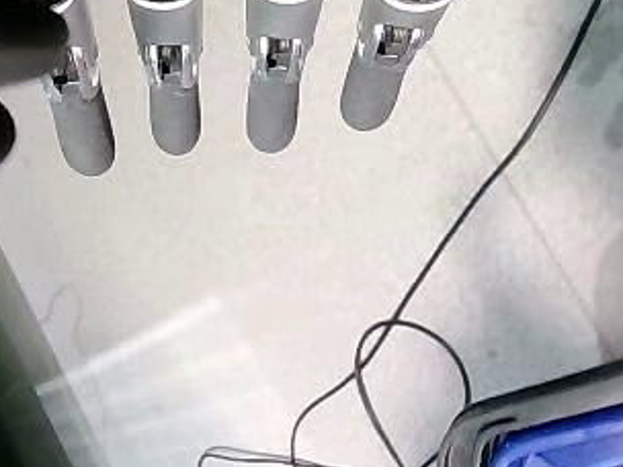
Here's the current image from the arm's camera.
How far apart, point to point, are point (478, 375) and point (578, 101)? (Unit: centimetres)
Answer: Roughly 29cm in a straight line.
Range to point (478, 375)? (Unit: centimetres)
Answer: That's 72cm.
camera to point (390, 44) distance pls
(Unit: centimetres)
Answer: That's 17cm.
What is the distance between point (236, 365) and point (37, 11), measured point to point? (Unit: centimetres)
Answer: About 93cm apart.
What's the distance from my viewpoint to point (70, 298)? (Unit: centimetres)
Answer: Approximately 123cm.
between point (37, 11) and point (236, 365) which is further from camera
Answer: Point (236, 365) is more distant.
